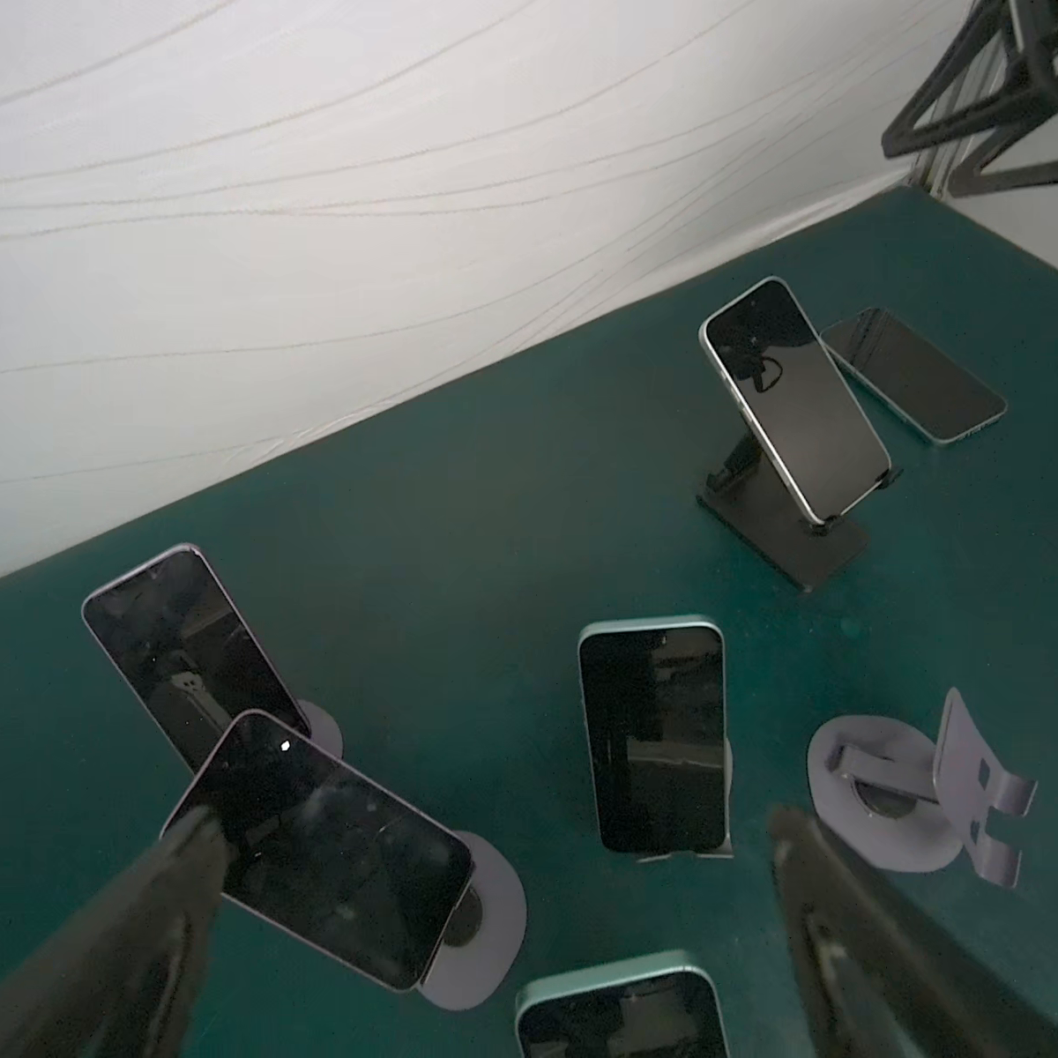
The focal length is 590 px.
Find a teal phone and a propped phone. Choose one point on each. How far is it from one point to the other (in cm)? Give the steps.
Teal phone: pixel (630, 1008), depth ~ 20.5 cm
Propped phone: pixel (654, 677), depth ~ 29.8 cm
Offset across the image ~ 8.9 cm
Depth offset = 29.8 - 20.5 = 9.3 cm
Straight-line distance = sqrt(offset across the image**2 + depth offset**2) = sqrt(8.9**2 + 9.3**2) = 12.9 cm
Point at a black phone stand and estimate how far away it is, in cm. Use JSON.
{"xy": [742, 494], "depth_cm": 48.7}
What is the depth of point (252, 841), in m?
0.283
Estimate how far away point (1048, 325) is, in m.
0.525
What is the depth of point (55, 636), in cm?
55.4
